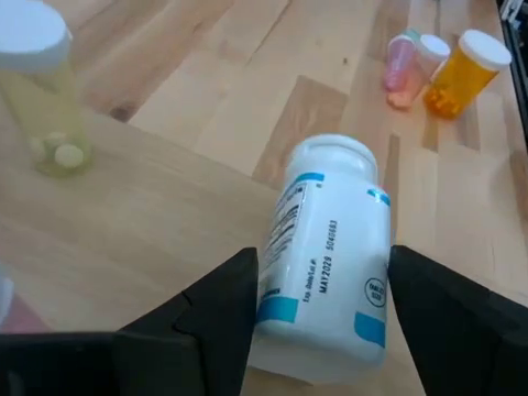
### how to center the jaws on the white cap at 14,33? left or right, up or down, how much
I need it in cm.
left: 9, up: 7

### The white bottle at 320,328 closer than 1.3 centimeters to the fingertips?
No

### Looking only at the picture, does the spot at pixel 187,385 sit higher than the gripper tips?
No

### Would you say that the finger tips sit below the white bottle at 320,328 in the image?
No

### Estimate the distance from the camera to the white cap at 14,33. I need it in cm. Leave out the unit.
10

